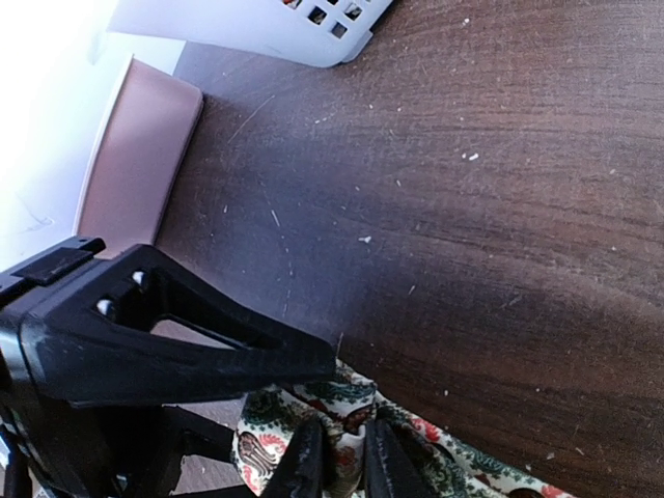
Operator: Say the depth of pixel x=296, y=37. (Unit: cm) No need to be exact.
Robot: Approx. 12 cm
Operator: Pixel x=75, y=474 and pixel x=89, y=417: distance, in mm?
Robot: Approx. 20 mm
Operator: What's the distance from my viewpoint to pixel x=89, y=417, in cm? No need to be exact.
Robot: Approx. 8 cm
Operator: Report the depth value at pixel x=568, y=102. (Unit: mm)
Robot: Approx. 79 mm
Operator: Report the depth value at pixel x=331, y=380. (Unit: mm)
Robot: Approx. 96 mm
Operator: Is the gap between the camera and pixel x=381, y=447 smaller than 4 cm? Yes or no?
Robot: No
